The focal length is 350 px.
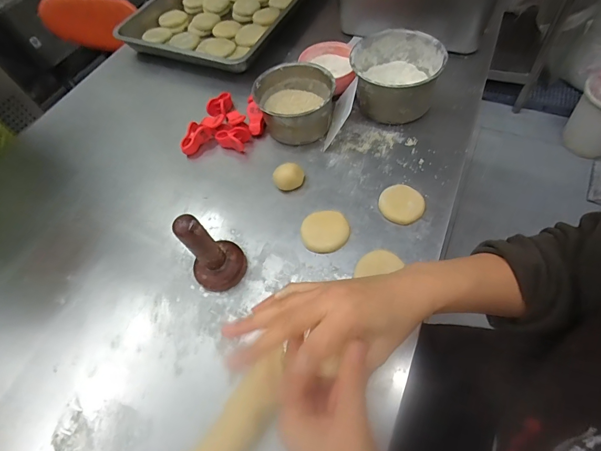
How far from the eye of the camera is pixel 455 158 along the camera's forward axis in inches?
21.89

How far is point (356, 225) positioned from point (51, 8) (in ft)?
3.24

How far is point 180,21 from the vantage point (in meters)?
0.82

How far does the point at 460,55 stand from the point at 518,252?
0.53 meters

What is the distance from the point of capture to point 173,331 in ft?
1.53

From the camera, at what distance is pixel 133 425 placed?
41.5 centimetres

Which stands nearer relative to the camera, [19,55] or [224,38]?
[224,38]

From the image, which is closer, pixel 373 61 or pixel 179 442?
pixel 179 442

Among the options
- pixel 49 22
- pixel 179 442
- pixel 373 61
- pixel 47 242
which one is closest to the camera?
pixel 179 442

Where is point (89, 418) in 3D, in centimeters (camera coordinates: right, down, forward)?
(-23.8, 21.8, 42.8)

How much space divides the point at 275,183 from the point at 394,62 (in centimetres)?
33.3

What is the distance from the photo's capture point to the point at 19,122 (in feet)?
4.42

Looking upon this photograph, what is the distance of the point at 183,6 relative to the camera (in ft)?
2.85

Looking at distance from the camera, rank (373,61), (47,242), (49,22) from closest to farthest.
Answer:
(47,242) → (373,61) → (49,22)

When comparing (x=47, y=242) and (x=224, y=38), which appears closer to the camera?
(x=47, y=242)

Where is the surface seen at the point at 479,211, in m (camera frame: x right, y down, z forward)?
(0.819, -0.066, 1.539)

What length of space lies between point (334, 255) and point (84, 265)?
0.36m

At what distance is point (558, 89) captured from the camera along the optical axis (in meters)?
1.64

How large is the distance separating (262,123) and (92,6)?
64.0cm

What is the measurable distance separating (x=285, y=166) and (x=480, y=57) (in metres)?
0.47

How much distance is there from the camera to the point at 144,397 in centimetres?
42.8

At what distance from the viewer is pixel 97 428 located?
0.42 meters

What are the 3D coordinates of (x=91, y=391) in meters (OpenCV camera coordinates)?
(-0.244, 0.194, 0.443)
